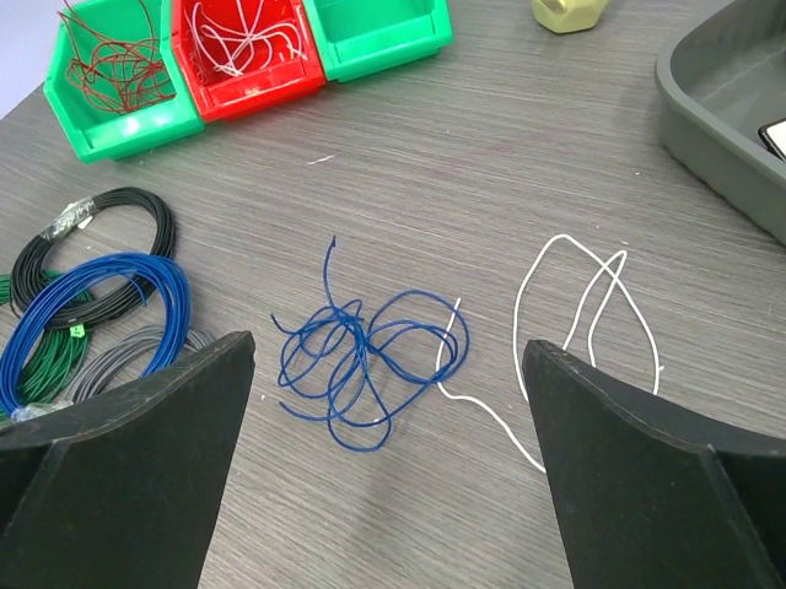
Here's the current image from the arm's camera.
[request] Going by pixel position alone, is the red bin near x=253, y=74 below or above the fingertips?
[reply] above
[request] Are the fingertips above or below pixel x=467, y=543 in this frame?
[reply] above
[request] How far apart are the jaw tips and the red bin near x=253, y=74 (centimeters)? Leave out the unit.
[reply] 37
